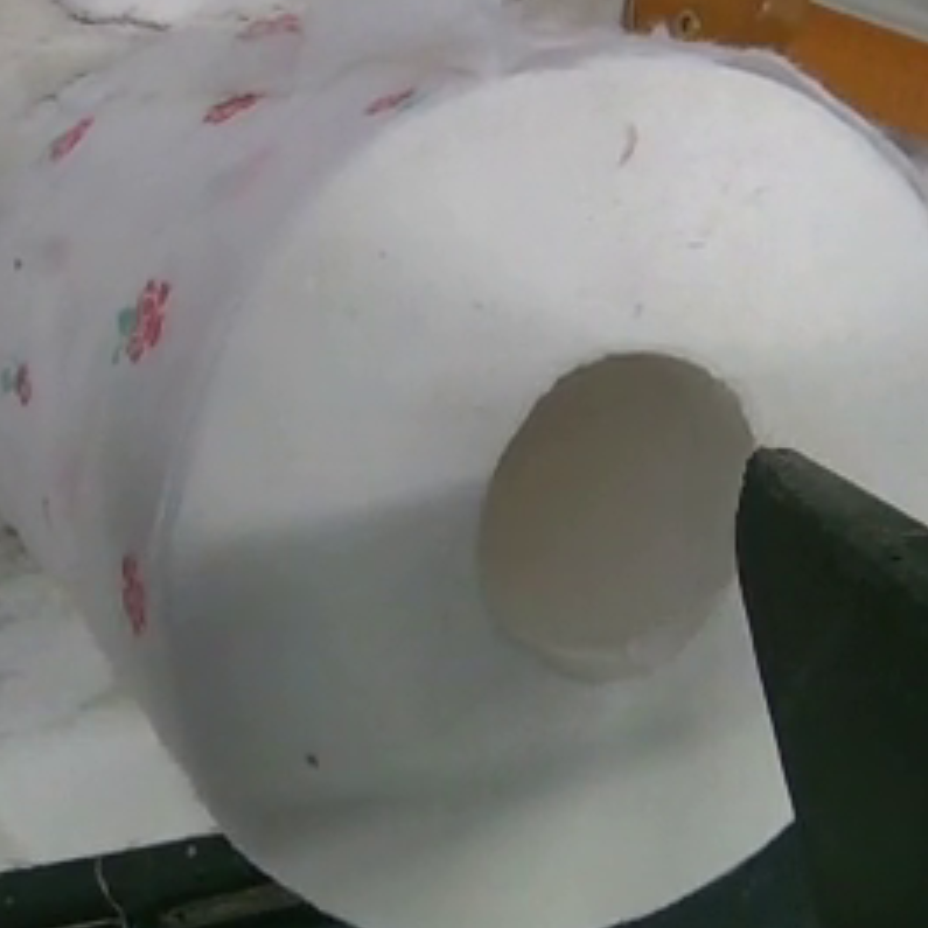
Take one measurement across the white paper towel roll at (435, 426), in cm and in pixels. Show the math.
Actual size ≈ 9.3 cm
Opposite edges: (222, 827), (643, 39)
Apparent size = √((643 − 222)² + (827 − 39)²) = 893 px
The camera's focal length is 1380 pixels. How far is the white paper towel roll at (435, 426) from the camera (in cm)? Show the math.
Depth = focal length × actual size / apparent size = 1380 × 9.3 / 893 = 14.4 cm
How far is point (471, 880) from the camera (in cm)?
15.5
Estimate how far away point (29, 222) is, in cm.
19.9
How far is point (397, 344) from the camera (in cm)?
13.8
